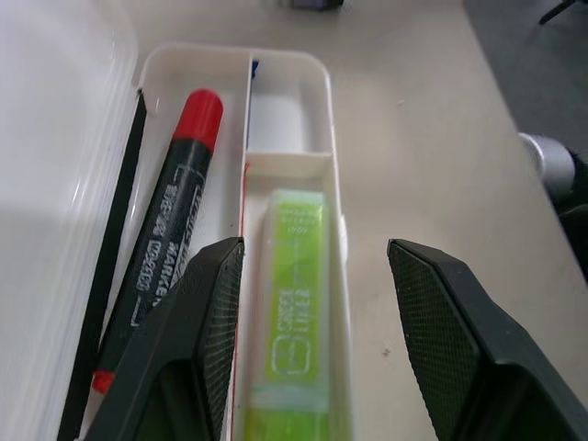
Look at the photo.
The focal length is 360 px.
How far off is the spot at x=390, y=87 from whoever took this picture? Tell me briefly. 19.7 cm.
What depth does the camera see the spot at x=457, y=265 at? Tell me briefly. Roughly 7.7 cm from the viewpoint.
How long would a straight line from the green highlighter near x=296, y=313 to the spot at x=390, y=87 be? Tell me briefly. About 14.1 cm, straight-line.
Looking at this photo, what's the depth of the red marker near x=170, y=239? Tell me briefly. Somewhere near 12.4 cm.
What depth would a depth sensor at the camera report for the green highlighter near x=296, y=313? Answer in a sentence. The depth is 11.6 cm.
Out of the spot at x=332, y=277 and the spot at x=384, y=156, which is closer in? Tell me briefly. The spot at x=332, y=277.
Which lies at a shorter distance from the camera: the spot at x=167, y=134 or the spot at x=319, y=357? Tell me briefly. the spot at x=319, y=357
